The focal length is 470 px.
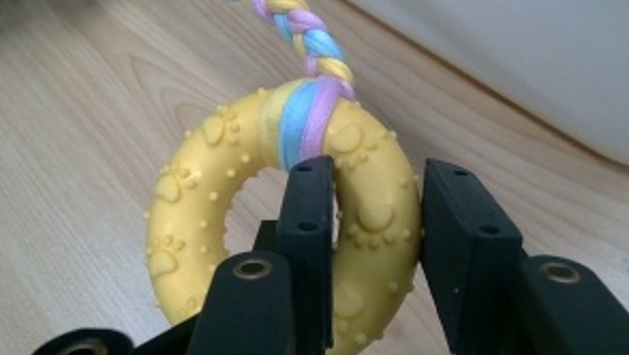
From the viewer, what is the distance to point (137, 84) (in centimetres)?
25.2

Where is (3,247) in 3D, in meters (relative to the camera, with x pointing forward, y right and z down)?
(0.225, -0.146, 0.033)

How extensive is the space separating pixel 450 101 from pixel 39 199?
0.20 m

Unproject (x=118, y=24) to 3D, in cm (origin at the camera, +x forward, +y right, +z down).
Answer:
(27.2, -11.2, -8.8)

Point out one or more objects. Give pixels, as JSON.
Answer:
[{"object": "yellow ring toy", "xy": [375, 217]}]

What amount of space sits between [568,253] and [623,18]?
3.67 inches

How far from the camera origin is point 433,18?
0.19 metres

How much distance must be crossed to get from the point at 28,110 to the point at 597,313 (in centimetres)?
28.0

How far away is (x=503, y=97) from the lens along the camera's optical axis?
21.2 cm

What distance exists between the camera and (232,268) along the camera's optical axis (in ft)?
0.23

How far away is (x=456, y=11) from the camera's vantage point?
17.8 centimetres

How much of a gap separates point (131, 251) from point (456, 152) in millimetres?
152

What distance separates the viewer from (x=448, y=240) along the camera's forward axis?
83 mm

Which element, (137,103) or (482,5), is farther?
(137,103)

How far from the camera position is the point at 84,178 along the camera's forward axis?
0.23 metres

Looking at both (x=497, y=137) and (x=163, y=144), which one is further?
(x=163, y=144)

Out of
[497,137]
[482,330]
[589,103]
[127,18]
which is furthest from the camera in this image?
[127,18]

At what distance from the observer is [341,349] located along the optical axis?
3.65 inches
